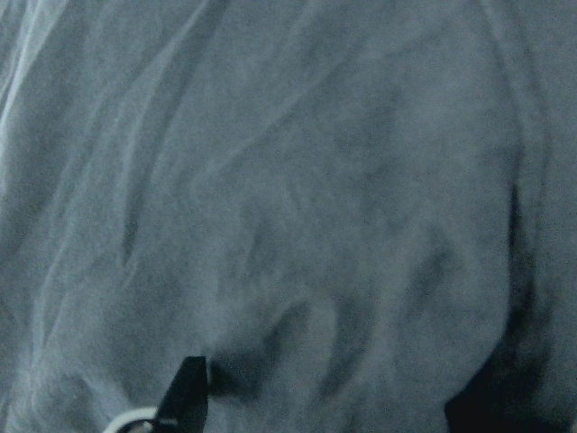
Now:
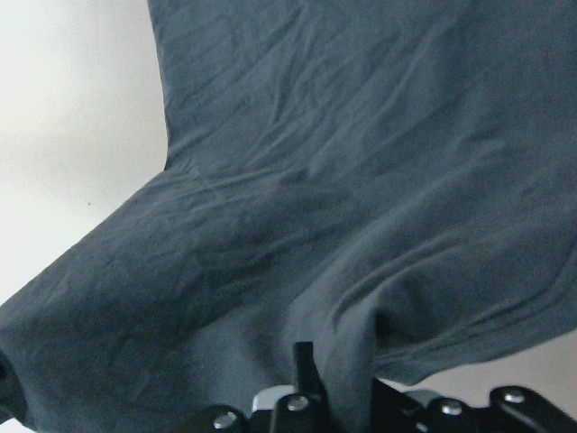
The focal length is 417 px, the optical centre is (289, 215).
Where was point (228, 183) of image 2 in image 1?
out of view
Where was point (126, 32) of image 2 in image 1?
out of view
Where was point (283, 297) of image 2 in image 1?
out of view
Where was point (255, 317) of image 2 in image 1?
out of view
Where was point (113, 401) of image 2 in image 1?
out of view
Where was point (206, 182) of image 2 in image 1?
out of view
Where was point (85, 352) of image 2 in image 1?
out of view
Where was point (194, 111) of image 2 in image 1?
out of view
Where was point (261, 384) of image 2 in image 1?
out of view
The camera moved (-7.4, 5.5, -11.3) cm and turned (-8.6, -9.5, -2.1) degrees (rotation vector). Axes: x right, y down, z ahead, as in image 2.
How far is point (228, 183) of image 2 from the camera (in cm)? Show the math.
Same point in image 1: out of view, so can't triangulate
Depth by eye ≈ 32.2 cm
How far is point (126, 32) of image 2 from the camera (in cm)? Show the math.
Same point in image 1: out of view, so can't triangulate
Depth by eye ≈ 45.7 cm
